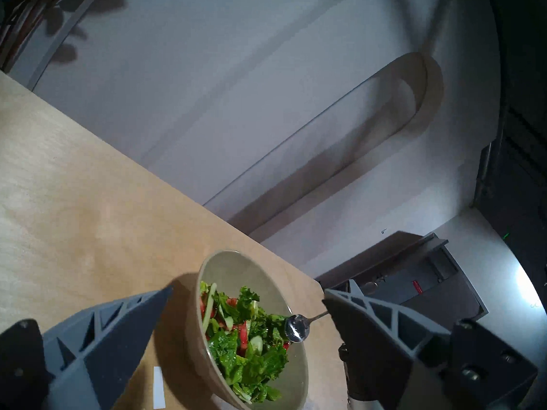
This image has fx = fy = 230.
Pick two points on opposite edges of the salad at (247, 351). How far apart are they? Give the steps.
Actual span ≈ 13.7 cm
Edges: (241, 288), (252, 402)
Span in the image = √((252 − 241)² + (402 − 288)²) = 115 px
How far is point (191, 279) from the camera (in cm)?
37.4
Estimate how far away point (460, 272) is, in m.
3.17
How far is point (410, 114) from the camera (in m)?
1.84
